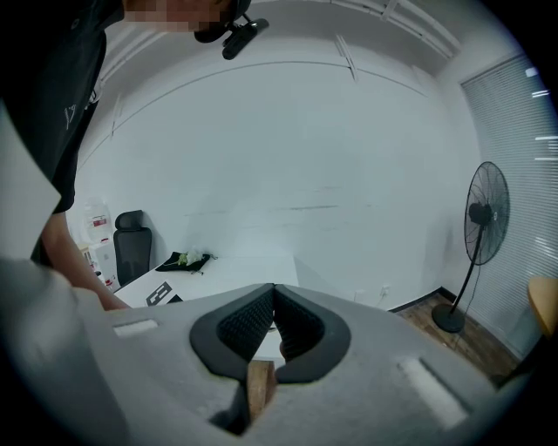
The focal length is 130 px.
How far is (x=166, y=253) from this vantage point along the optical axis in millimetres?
892

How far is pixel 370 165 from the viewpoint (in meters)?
0.70

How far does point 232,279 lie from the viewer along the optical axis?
609 mm

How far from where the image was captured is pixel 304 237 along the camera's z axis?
0.80 metres

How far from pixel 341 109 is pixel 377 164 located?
425mm

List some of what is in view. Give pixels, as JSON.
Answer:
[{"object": "standing fan", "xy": [481, 218]}]

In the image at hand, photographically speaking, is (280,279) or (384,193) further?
(384,193)

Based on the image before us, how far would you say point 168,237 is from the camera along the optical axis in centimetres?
86.2

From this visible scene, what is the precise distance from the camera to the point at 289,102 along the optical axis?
0.65 metres

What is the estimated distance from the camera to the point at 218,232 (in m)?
0.83

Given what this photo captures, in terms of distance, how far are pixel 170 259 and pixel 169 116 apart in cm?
109.0

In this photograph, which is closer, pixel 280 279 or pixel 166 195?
pixel 280 279

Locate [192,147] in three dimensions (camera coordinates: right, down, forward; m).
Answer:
(-0.554, -0.489, 0.731)

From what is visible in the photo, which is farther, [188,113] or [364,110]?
[188,113]

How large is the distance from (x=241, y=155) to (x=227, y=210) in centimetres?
34.7

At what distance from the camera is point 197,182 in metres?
0.77

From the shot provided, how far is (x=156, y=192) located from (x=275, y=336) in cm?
117.5

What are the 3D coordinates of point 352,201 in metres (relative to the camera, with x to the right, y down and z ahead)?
(0.479, -0.118, 0.747)
